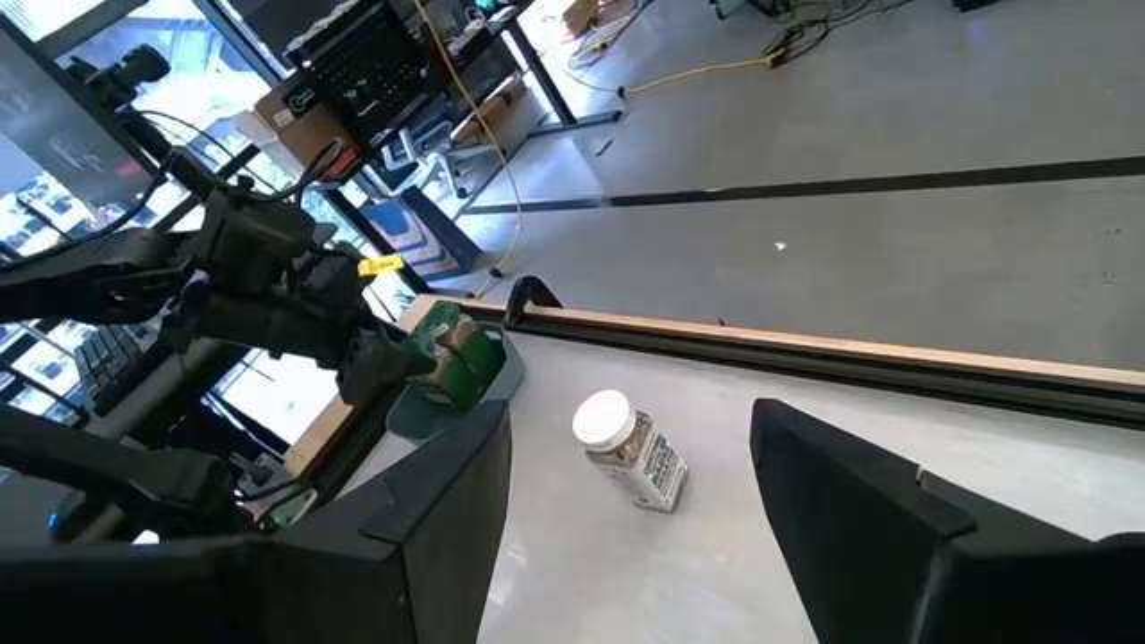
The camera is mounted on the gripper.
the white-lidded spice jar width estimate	4.8 centimetres
